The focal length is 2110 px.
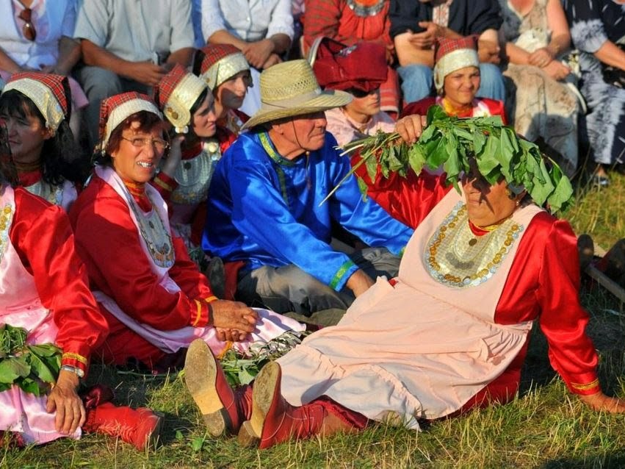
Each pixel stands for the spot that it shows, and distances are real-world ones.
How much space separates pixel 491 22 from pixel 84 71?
416 centimetres

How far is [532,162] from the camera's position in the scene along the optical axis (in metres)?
9.25

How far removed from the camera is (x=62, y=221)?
970 centimetres

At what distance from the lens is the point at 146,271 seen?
36.1 ft

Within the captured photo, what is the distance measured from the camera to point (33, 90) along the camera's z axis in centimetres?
1168

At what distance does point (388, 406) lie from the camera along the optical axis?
913 centimetres

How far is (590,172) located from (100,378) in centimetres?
891

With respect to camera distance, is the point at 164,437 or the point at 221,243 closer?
the point at 164,437

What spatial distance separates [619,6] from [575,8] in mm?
393

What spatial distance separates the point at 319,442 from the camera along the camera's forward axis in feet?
29.3

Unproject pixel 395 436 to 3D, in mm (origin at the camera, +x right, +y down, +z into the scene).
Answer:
(360, 875, 9134)

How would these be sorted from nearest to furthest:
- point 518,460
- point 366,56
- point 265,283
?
point 518,460
point 265,283
point 366,56

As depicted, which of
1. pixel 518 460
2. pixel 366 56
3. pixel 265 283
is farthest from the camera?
pixel 366 56

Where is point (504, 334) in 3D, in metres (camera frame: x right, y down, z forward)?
(0.88, 0.46, 9.68)

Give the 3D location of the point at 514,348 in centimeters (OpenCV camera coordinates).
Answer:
(93, 53, 973)

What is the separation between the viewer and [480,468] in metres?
8.77

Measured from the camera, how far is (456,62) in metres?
16.3

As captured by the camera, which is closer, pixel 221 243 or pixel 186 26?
pixel 221 243

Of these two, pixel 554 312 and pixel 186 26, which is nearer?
pixel 554 312

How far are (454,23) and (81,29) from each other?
3.58m

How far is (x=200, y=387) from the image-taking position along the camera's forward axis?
8873 mm

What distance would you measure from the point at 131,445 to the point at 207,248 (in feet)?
14.2

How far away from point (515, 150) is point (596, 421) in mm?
1354
